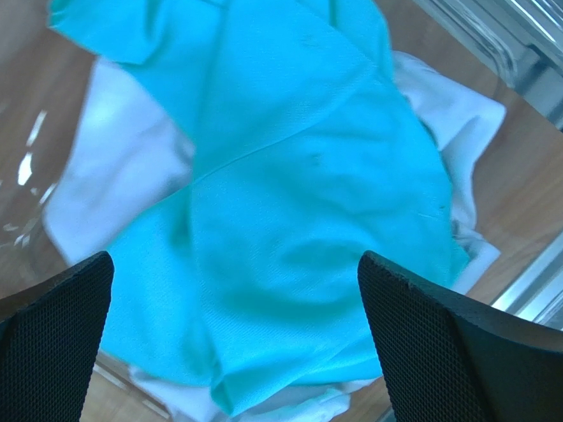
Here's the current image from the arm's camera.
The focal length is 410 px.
[request] How far is pixel (220, 322) located from the spot at (285, 189)? Don't use digits.
[reply] Seven centimetres.
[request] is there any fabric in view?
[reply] yes, there's some crumpled fabric in the middle.
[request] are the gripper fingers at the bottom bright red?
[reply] no, the gripper fingers are black.
[request] Need depth of the spot at (285, 189) from the camera. Don't use digits.
[reply] Twenty centimetres.
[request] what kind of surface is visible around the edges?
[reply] a brown, wood-look surface
